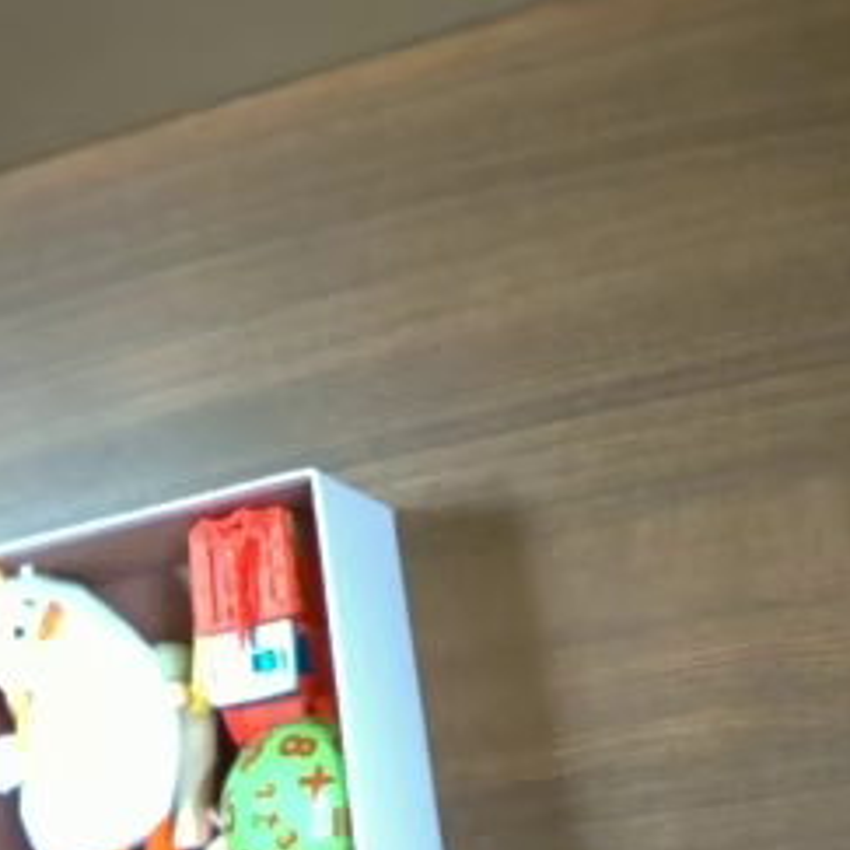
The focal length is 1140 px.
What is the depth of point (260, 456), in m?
0.568
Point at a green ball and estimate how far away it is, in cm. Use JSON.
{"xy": [285, 809], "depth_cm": 41.1}
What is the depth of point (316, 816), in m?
0.411
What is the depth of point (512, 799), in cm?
48.0
